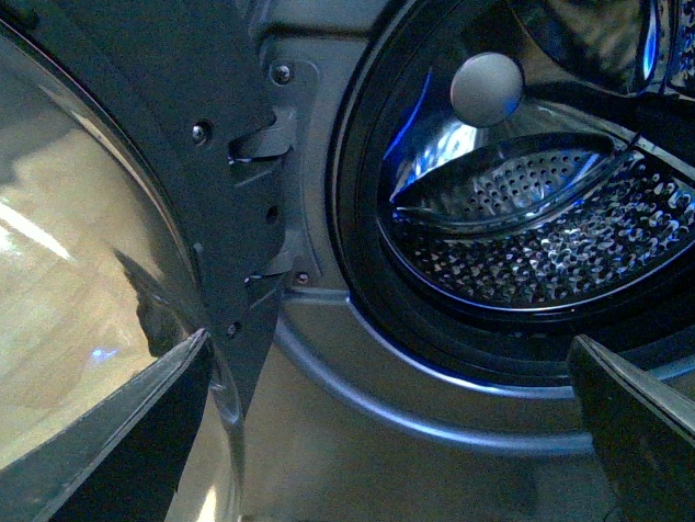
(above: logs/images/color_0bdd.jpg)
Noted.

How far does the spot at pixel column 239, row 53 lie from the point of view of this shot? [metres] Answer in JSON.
{"result_m": 0.215}
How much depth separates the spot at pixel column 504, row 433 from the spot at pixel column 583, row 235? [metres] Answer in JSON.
{"result_m": 0.170}
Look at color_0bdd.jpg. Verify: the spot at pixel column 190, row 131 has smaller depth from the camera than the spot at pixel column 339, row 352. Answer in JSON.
{"result": true}
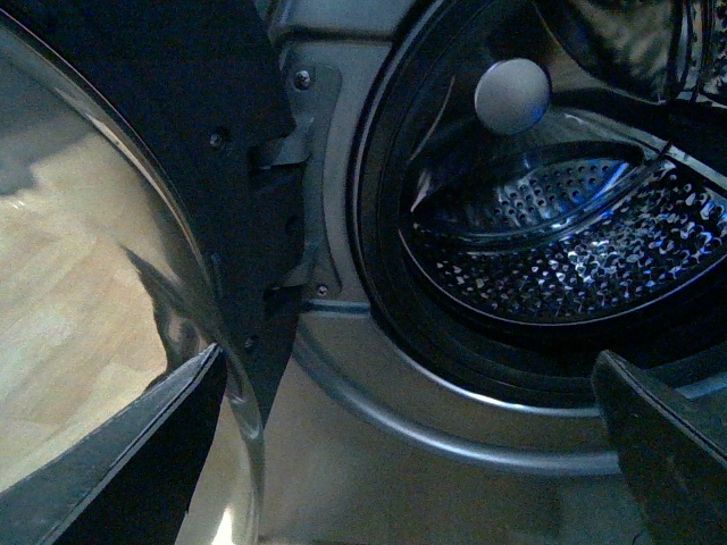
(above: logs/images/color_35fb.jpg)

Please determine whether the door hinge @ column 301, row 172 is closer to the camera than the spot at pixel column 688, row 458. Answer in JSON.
{"result": false}
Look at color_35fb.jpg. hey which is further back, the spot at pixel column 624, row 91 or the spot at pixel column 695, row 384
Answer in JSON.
{"result": "spot at pixel column 624, row 91"}
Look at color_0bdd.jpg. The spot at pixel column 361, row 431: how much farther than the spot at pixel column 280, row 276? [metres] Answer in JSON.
{"result_m": 0.121}
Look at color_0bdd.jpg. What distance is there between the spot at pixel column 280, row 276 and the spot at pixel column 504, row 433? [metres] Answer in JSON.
{"result_m": 0.309}
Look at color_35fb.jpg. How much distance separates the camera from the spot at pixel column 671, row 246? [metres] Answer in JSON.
{"result_m": 0.554}
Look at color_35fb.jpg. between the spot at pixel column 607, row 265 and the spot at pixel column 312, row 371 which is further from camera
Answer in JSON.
{"result": "spot at pixel column 607, row 265"}
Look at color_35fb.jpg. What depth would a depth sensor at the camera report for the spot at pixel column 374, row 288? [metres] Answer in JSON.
{"result_m": 0.356}
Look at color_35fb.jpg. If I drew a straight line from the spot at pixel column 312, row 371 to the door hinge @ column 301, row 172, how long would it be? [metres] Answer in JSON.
{"result_m": 0.181}
